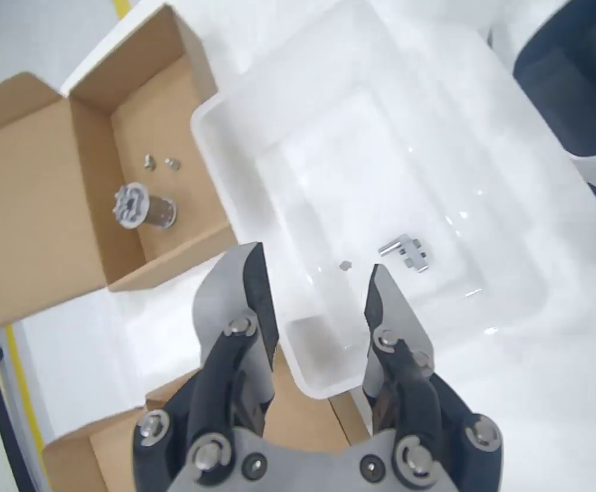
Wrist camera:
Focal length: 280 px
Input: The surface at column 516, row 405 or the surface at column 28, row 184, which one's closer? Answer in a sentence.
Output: From the camera's viewpoint, the closer of the surface at column 28, row 184 and the surface at column 516, row 405 is the surface at column 516, row 405.
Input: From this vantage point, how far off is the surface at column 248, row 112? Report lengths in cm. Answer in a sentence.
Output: Looking through the camera, the surface at column 248, row 112 is about 34.6 centimeters away.
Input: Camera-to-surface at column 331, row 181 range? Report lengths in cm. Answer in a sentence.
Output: From the viewpoint of this photo, the surface at column 331, row 181 is 32.7 centimeters away.
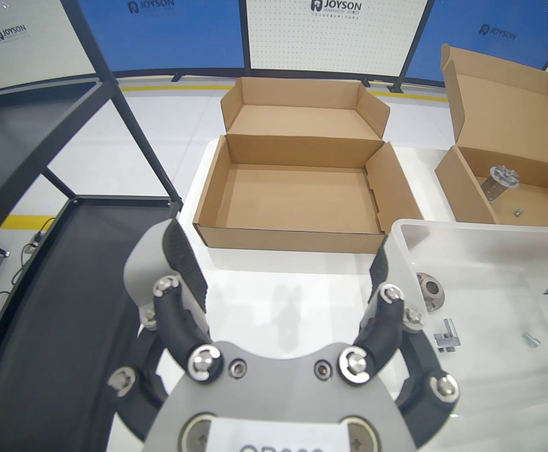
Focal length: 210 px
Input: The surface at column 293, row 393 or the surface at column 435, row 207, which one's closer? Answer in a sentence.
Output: From the camera's viewpoint, the closer of the surface at column 435, row 207 and the surface at column 293, row 393 is the surface at column 293, row 393.
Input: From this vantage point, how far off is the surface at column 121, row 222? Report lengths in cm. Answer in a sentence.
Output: Looking through the camera, the surface at column 121, row 222 is about 54.5 centimeters away.
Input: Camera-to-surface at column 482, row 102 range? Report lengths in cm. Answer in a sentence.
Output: From the viewpoint of this photo, the surface at column 482, row 102 is 38.6 centimeters away.
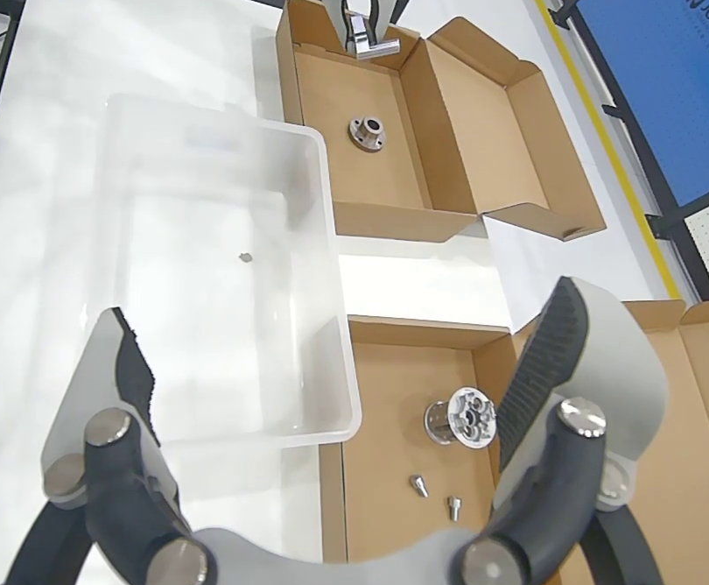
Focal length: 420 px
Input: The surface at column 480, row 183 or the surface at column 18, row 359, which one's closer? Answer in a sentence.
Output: From the camera's viewpoint, the closer of the surface at column 18, row 359 and the surface at column 480, row 183 is the surface at column 18, row 359.
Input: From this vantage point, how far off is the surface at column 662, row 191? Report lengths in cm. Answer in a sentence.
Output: Looking through the camera, the surface at column 662, row 191 is about 165.2 centimeters away.
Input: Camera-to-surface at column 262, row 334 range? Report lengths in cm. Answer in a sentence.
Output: From the viewpoint of this photo, the surface at column 262, row 334 is 41.1 centimeters away.
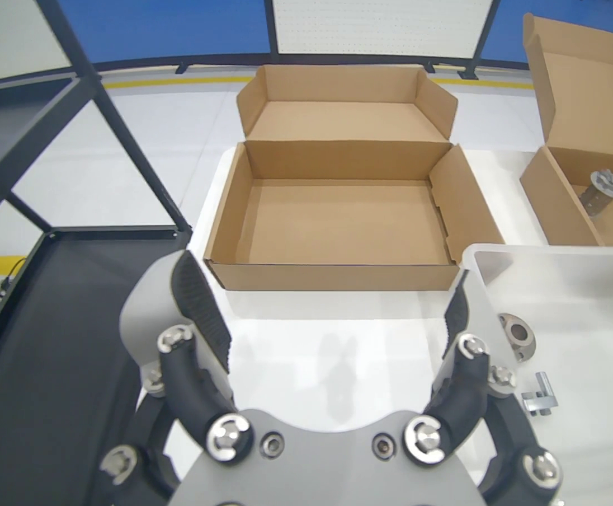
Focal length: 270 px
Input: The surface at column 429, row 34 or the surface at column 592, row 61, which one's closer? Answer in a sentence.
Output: From the camera's viewpoint, the closer of the surface at column 592, row 61 and the surface at column 429, row 34 is the surface at column 592, row 61.
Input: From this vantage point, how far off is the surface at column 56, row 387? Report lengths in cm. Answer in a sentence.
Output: Looking through the camera, the surface at column 56, row 387 is about 39.4 centimeters away.
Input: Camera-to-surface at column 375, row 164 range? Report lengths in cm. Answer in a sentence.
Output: From the viewpoint of this photo, the surface at column 375, row 164 is 40.4 centimeters away.
